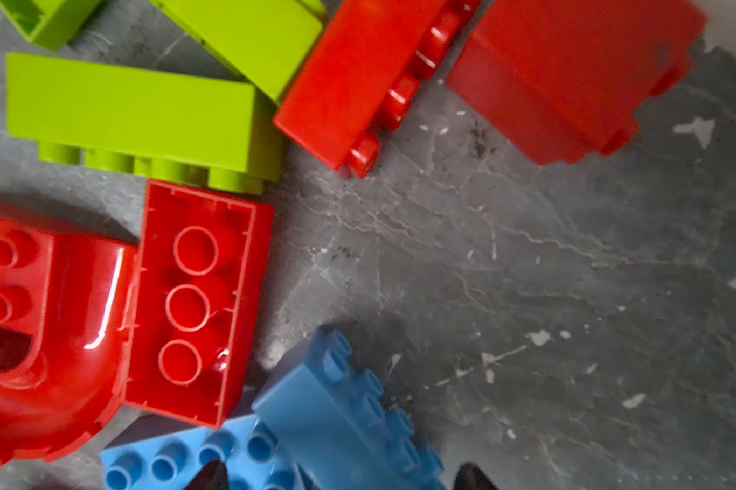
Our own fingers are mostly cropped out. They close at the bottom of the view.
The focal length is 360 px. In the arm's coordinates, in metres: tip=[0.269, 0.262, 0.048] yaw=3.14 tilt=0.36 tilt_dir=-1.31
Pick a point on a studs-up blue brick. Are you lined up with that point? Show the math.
Studs-up blue brick: at (352, 448)
Where the gripper would land: (342, 469)
Gap right in the picture: about 0.003 m
Gap up in the picture: about 0.006 m
Picture right, in the arm's axes = (cos(yaw), sin(yaw)) = (cos(3.14), sin(3.14)) = (-1.000, 0.002)
Picture up, in the arm's axes = (-sin(yaw), cos(yaw)) = (-0.002, -1.000)
Move = gap right * picture right + gap up * picture up = 0.003 * (-1.000, 0.002) + 0.006 * (-0.002, -1.000) = (-0.003, -0.006) m
Target = tip + move = (0.269, 0.262) + (-0.003, -0.006) = (0.266, 0.256) m
Distance to move = sqrt((-0.003)^2 + (-0.006)^2) = 0.007 m
Lined up (within 0.02 m)? 0.007 < 0.02, so yes
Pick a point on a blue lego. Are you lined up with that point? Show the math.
Blue lego: at (154, 459)
Where the gripper would land: (342, 469)
Gap right in the picture: about -0.058 m
Gap up in the picture: about -0.005 m (measured in the arm's xy plane; from this camera angle, the point appears above the landing spot)
Picture right, in the arm's axes = (cos(yaw), sin(yaw)) = (cos(3.14), sin(3.14)) = (-1.000, 0.002)
Picture up, in the arm's axes = (-sin(yaw), cos(yaw)) = (-0.002, -1.000)
Move = gap right * picture right + gap up * picture up = -0.058 * (-1.000, 0.002) + (-0.005) * (-0.002, -1.000) = (0.058, 0.005) m
Target = tip + move = (0.269, 0.262) + (0.058, 0.005) = (0.327, 0.267) m
Distance to move = sqrt(0.058^2 + 0.005^2) = 0.058 m
Lined up (within 0.02 m)? 0.058 >= 0.02, so no
